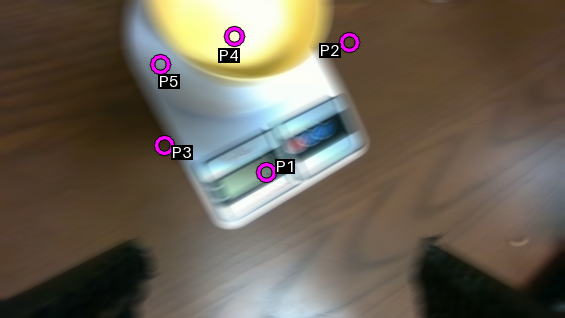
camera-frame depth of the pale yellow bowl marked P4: 224 mm.
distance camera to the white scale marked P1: 244 mm.
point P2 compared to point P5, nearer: Point P5.
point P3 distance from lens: 241 mm.
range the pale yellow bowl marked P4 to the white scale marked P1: 112 mm.
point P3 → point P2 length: 212 mm.
